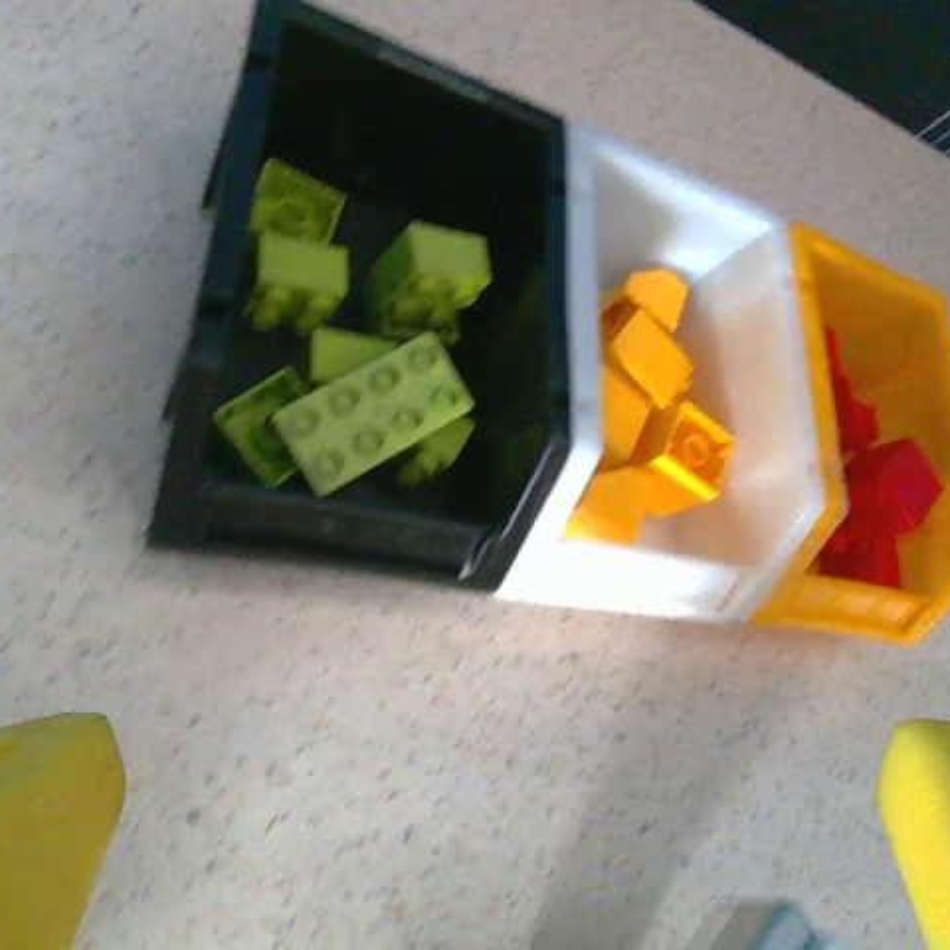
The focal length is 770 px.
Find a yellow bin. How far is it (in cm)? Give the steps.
Position in the image: (889, 321)
Endpoints: (869, 635), (905, 279)
Size in pixels = √((905 − 869)² + (635 − 279)²) = 358 px
Physical size ≈ 18.0 cm
Depth = focal length × physical size ÷ size in pixels = 770 × 18.0 ÷ 358 = 38.7 cm
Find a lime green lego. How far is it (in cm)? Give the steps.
Position in the image: (382, 406)
Endpoints: (293, 458), (453, 366)
Size in pixels = √((453 − 293)² + (458 − 366)²) = 185 px
Physical size ≈ 6.5 cm
Depth = focal length × physical size ÷ size in pixels = 770 × 6.5 ÷ 185 = 27.1 cm
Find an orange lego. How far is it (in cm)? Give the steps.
Position in the image: (681, 450)
Endpoints: (665, 409), (700, 502)
Size in pixels = √((700 − 665)² + (502 − 409)²) = 99 px
Physical size ≈ 4.2 cm
Depth = focal length × physical size ÷ size in pixels = 770 × 4.2 ÷ 99 = 32.7 cm
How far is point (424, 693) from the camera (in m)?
0.286
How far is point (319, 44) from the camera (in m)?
0.255
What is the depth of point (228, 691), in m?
0.254
